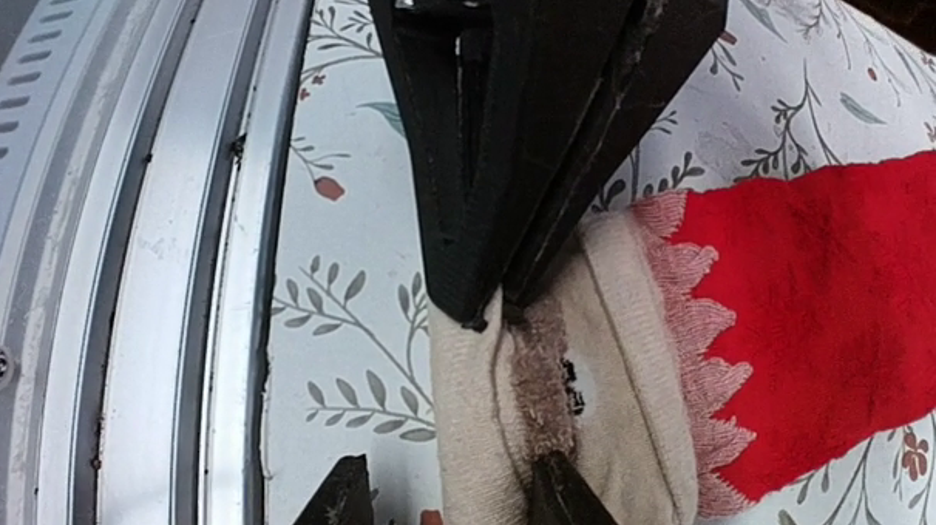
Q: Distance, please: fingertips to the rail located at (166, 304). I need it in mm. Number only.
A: 81
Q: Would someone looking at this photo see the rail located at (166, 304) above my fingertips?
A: yes
